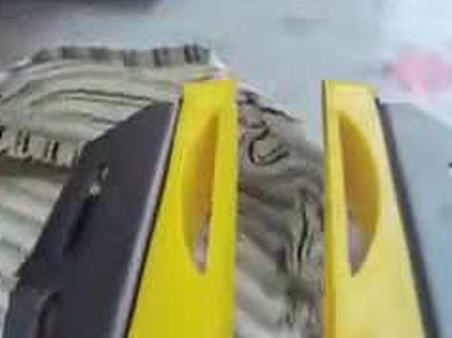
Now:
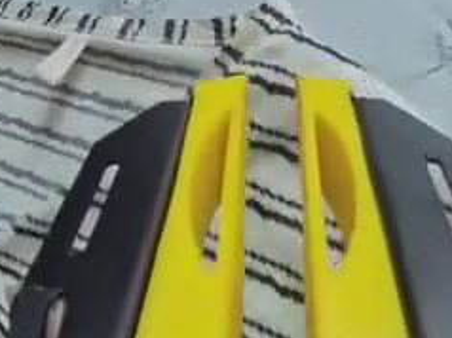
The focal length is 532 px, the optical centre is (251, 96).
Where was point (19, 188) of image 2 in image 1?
hidden
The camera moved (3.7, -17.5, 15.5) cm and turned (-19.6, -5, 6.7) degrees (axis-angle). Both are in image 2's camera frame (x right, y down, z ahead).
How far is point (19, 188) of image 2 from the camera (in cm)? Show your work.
Match in image 1: hidden, so can't triangulate
Depth ≈ 29.7 cm
